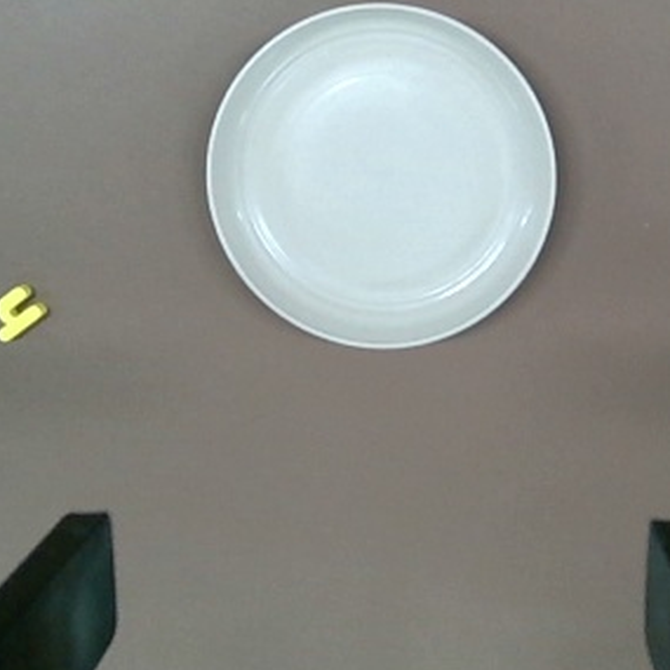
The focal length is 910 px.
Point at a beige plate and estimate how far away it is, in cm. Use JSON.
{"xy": [382, 177], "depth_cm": 53.7}
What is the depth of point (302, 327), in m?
0.538
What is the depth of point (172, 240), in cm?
55.3
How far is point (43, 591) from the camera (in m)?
0.124
